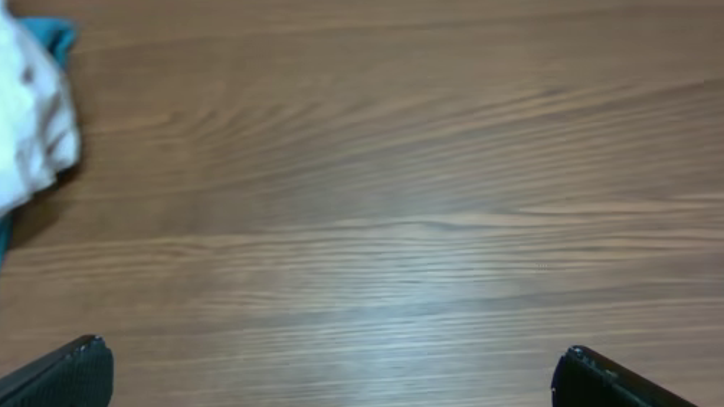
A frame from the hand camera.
[request] Is the spot at pixel column 107, row 48 nearer the camera than the spot at pixel column 150, row 232, or is it the reverse?
[a] the spot at pixel column 150, row 232
[b] the spot at pixel column 107, row 48
[reply] a
[request] Estimate the camera's range to the spot at pixel column 428, row 115.
[a] 0.882 m
[b] 0.433 m
[reply] b
[request] At what distance from the camera does the spot at pixel column 199, row 322 appear?
[a] 3.140 m
[b] 0.347 m
[c] 1.506 m
[d] 0.723 m
[reply] b
[request] Which is the closer of the two, the spot at pixel column 461, row 30 or the spot at pixel column 39, row 158?
[a] the spot at pixel column 461, row 30
[b] the spot at pixel column 39, row 158
[reply] b
